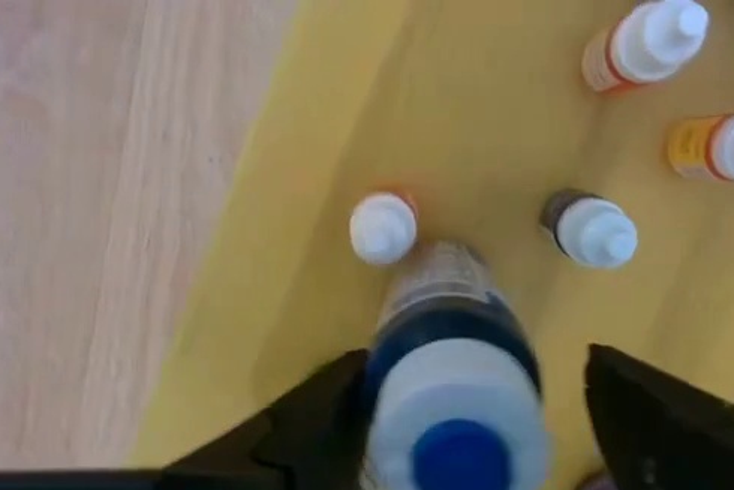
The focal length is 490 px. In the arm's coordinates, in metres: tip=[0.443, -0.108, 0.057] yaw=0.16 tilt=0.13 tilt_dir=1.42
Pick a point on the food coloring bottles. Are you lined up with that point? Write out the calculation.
Food coloring bottles: at (725, 143)
Going straight down, the gripper lands at: (474, 359)
Offset right in the image ≈ 0.069 m
Offset up in the image ≈ 0.048 m
Image right, in the arm's axes = (cos(yaw), sin(yaw)) = (cos(0.16), sin(0.16)) = (0.987, 0.159)
Image up, in the arm's axes = (-sin(yaw), cos(yaw)) = (-0.159, 0.987)
Move = offset right × image right + offset up × image up = 0.069 × (0.987, 0.159) + 0.048 × (-0.159, 0.987) = (0.060, 0.058) m
New position = tip + move = (0.443, -0.108) + (0.060, 0.058) = (0.503, -0.050) m
Distance to move = √(0.060² + 0.058²) = 0.083 m
Lined up (within 0.02 m)? 0.083 ≥ 0.02, so no
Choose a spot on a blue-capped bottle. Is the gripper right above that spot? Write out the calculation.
Blue-capped bottle: at (457, 361)
Going straight down, the gripper lands at: (474, 359)
Offset right in the image ≈ -0.006 m
Offset up in the image ≈ 0.012 m
Image right, in the arm's axes = (cos(yaw), sin(yaw)) = (cos(0.16), sin(0.16)) = (0.987, 0.159)
Image up, in the arm's axes = (-sin(yaw), cos(yaw)) = (-0.159, 0.987)
Move = offset right × image right + offset up × image up = -0.006 × (0.987, 0.159) + 0.012 × (-0.159, 0.987) = (-0.008, 0.011) m
New position = tip + move = (0.443, -0.108) + (-0.008, 0.011) = (0.435, -0.097) m
Distance to move = √((-0.008)² + 0.011²) = 0.014 m
Lined up (within 0.02 m)? 0.014 < 0.02, so yes
